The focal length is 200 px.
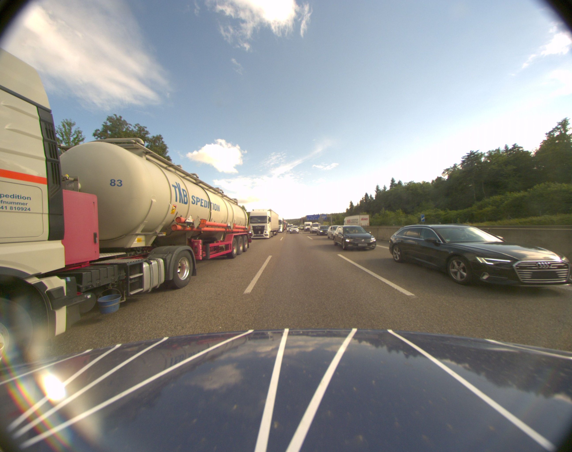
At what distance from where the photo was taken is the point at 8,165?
2096mm

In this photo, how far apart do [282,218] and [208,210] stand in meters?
42.9

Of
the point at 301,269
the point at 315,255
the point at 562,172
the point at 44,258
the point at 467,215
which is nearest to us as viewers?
the point at 44,258

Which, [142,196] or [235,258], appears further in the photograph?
[235,258]

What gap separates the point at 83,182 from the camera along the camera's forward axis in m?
3.82

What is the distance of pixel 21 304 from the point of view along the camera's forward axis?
6.97 feet

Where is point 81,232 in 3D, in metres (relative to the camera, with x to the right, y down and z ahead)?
(-3.16, 0.06, 3.09)

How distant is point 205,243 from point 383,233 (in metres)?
14.9

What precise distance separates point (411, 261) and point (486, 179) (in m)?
98.7

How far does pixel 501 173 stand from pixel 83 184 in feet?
357

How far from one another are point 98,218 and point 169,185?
1889 mm

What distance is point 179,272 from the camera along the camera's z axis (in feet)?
18.3

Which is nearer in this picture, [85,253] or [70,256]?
[70,256]

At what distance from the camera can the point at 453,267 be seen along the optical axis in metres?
4.94

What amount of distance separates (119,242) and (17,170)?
2423 mm

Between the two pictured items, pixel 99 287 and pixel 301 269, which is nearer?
pixel 99 287

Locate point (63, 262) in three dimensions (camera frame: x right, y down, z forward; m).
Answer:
(-3.03, 0.47, 2.73)

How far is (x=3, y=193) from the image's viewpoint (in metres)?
2.04

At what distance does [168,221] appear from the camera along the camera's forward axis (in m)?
5.21

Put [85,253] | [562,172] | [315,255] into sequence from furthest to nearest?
[562,172] → [315,255] → [85,253]

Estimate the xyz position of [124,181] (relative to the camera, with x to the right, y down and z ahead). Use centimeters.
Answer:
(-325, -93, 402)

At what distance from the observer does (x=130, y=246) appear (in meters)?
4.42

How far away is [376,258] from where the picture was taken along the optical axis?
31.5 feet
